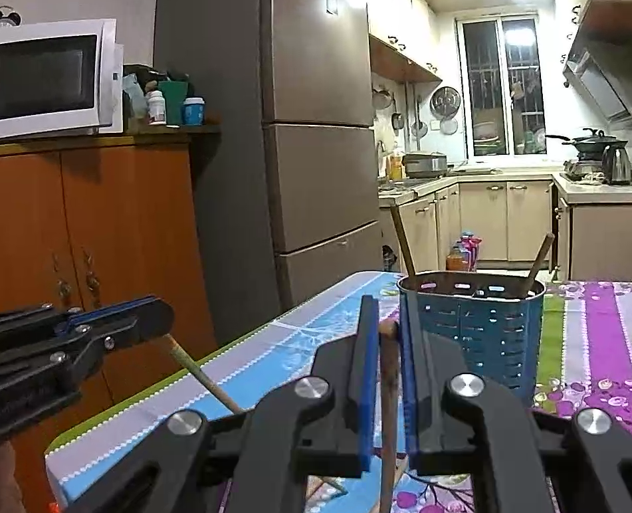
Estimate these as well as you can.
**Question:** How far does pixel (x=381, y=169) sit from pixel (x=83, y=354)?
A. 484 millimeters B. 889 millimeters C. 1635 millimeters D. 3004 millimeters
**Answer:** D.

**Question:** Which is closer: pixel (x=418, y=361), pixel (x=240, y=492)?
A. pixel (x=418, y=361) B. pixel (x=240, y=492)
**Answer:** B.

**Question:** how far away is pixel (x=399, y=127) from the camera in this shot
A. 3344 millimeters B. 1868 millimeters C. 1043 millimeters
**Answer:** A.

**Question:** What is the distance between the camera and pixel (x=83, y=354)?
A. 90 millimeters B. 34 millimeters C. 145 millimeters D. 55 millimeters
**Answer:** C.

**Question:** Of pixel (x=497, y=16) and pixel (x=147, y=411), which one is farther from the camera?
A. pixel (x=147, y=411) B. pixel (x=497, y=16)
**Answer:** B.

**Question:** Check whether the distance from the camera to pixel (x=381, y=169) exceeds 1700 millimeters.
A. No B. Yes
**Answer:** B.

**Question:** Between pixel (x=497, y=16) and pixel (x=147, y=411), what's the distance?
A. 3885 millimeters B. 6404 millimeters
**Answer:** A.

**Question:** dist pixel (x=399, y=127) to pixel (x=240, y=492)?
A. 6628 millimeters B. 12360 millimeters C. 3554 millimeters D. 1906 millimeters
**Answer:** C.

